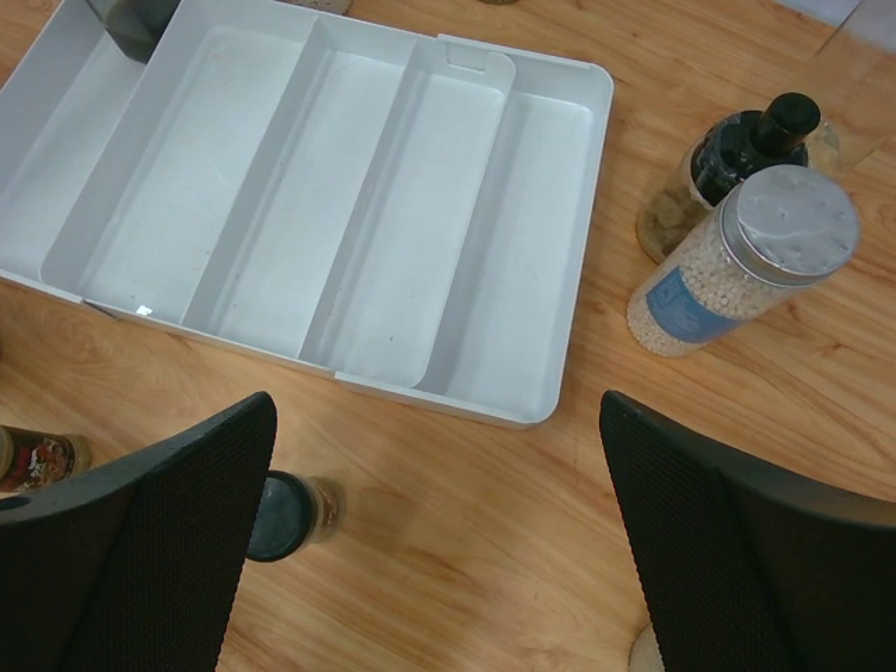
(1) Range to the dark bottle @ (751, 140)?
Solution: Approx. 11.4 inches.
(2) Range to the tray @ (338, 196)?
Solution: Approx. 16.0 inches.
(3) Range to the white-lidded jar @ (786, 230)?
Solution: Approx. 9.5 inches.
(4) Does reaching the dark bottle @ (751, 140) mean moving the hand left or right?
Solution: Right.
(5) How far is the white-lidded jar @ (786, 230) displaced sideways from the gripper fingers?
Solution: Right by 6.1 inches.
(6) Tell me whether the tray @ (338, 196) sits left of the fingers.
Solution: Yes.
